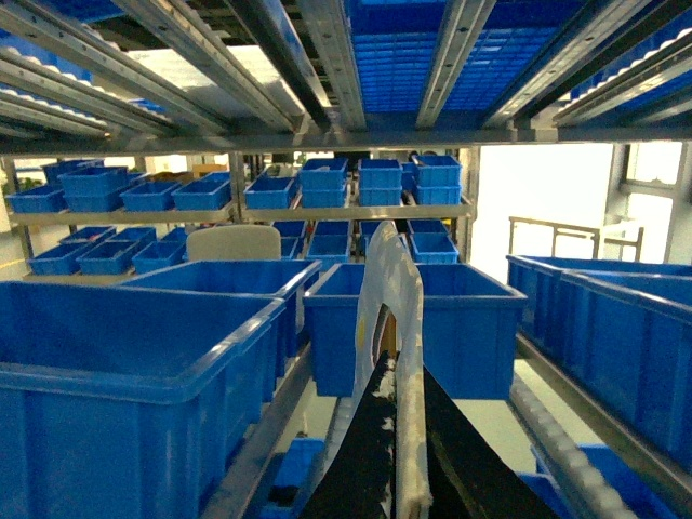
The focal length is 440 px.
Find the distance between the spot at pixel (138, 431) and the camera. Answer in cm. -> 33.7 cm.
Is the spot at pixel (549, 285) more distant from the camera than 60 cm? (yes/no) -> Yes.
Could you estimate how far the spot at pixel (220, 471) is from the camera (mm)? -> 433 mm.
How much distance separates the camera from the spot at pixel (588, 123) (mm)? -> 909 mm.
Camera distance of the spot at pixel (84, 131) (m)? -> 0.986 m.
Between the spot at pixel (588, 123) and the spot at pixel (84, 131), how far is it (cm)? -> 111.4 cm.
